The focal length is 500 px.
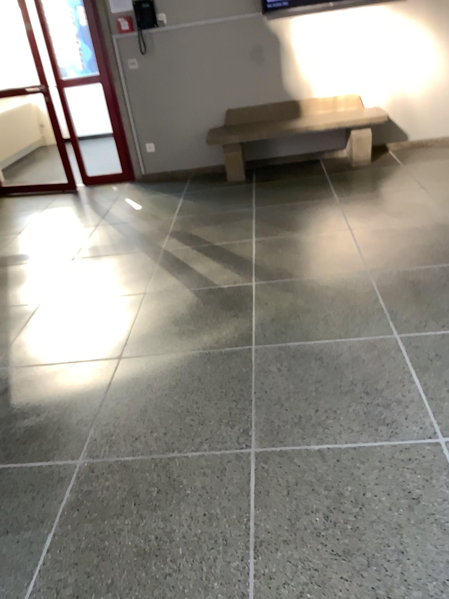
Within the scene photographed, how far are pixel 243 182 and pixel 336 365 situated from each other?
3022 mm

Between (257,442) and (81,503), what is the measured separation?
678 mm

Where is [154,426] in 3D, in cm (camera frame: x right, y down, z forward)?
(-30, 54, 211)

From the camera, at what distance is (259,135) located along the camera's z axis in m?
4.73

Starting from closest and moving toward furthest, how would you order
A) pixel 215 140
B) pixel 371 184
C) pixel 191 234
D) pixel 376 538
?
pixel 376 538, pixel 191 234, pixel 371 184, pixel 215 140

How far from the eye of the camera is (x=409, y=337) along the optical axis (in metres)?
2.39

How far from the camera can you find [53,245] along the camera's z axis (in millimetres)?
4109

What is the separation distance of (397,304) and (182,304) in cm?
120

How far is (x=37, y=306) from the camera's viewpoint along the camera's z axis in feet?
10.5

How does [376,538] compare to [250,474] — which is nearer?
[376,538]

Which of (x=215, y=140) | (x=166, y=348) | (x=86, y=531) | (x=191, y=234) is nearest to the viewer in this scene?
(x=86, y=531)

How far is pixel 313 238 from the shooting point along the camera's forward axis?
11.6ft

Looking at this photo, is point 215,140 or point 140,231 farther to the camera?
point 215,140

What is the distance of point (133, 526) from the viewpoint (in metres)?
1.70

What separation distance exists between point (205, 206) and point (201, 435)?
2825 millimetres

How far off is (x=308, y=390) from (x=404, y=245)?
1.52 metres

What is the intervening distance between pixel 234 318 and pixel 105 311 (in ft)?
2.67

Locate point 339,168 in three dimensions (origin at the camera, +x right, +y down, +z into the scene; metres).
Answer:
(1.10, -1.24, 4.85)

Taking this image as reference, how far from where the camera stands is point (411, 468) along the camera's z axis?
1.74 meters

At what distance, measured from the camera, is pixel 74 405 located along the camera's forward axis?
2299 mm

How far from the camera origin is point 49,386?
96.5 inches

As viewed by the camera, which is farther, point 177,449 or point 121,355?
point 121,355

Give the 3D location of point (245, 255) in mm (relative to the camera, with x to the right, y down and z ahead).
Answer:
(139, -294, 3467)
